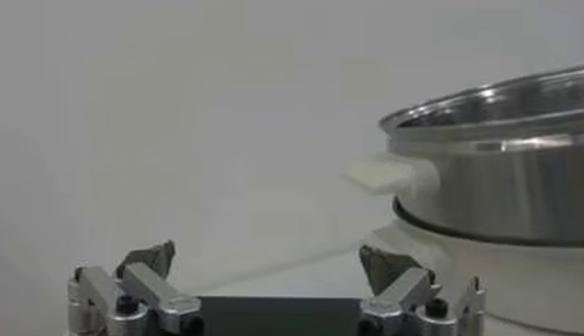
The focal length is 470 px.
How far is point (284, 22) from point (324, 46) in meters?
0.070

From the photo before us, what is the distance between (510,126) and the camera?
28.9 centimetres

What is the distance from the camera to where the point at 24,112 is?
643 mm

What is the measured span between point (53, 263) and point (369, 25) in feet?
1.961

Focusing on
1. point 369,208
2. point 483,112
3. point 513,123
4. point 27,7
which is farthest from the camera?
point 369,208

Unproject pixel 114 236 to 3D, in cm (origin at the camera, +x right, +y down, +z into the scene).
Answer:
(-26.9, 10.4, 69.8)

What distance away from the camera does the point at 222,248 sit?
728mm

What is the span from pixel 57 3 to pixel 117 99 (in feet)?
0.514

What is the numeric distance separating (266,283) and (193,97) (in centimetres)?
29.4

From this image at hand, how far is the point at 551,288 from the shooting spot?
296 mm

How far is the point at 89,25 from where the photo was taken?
636 millimetres

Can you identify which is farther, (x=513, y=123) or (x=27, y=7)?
(x=27, y=7)

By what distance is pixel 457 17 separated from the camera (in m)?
0.736

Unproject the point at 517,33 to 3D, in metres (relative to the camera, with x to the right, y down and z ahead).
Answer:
(0.351, -0.211, 0.759)

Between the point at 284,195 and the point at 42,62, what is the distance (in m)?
0.405

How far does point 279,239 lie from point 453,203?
44.6 cm

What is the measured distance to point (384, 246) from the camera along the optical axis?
0.380 metres

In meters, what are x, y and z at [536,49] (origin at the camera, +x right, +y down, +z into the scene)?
(0.383, -0.188, 0.769)

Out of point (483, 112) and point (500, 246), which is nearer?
point (500, 246)

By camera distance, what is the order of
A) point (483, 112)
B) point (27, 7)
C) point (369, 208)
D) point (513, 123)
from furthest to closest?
point (369, 208), point (27, 7), point (483, 112), point (513, 123)

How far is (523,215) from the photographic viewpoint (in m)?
0.297

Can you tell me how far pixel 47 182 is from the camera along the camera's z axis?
0.667 metres

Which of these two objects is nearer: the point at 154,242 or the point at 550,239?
the point at 550,239
